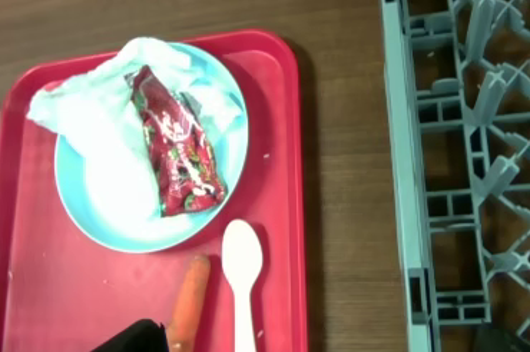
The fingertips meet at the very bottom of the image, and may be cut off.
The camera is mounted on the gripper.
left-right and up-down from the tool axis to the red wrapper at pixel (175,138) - 12.0 centimetres to the left; 6.3 centimetres down
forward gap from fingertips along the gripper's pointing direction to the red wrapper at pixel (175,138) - 29.2 centimetres
